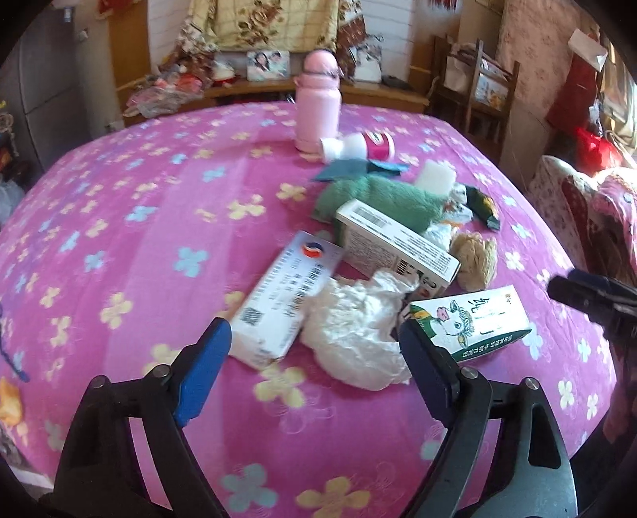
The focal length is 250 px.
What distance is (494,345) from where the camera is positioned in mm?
140

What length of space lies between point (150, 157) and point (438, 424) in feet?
1.896

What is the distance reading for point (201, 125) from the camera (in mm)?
479

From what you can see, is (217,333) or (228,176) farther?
(228,176)

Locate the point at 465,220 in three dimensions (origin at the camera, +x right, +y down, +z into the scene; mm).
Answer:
(169, -45, 235)

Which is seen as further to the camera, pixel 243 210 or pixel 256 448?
pixel 243 210

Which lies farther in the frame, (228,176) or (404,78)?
(404,78)

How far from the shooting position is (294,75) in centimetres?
122.8

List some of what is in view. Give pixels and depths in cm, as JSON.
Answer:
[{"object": "upright pink flask", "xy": [319, 108], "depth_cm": 30.6}, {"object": "milk carton", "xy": [474, 323], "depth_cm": 14.4}, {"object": "flat white box", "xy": [287, 295], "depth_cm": 17.8}, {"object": "long barcoded box", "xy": [394, 243], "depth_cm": 17.4}, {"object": "crumpled white tissue", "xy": [358, 327], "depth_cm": 14.9}, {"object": "green towel", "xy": [382, 199], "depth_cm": 20.3}]

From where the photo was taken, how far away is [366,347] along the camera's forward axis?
142 mm

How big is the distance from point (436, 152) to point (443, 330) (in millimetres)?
429

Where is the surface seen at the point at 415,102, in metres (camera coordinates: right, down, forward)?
(0.595, -0.935, 1.143)

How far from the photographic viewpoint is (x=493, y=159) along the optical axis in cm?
117.1

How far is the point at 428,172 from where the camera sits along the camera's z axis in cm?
23.9

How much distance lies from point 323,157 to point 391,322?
0.257 meters

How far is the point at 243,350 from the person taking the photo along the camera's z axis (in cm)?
15.4

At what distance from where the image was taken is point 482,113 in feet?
3.411

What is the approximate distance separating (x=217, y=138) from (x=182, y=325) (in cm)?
38.8
